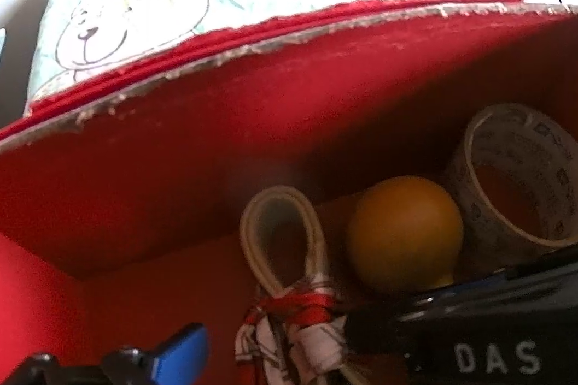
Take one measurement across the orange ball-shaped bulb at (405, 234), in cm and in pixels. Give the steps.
Actual span ≈ 5.2 cm
Edges: (346, 234), (463, 234)
Span in pixels = 463 - 346 = 117 px
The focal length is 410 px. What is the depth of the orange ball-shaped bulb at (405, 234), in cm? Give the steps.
Depth = focal length * actual span / span in pixels = 410 * 5.2 / 117 = 18.2 cm
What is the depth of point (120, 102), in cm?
10.2
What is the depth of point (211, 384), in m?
0.19
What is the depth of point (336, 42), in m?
0.12
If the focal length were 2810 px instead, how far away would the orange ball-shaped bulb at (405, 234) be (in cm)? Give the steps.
Depth = focal length * actual span / span in pixels = 2810 * 5.2 / 117 = 124.9 cm
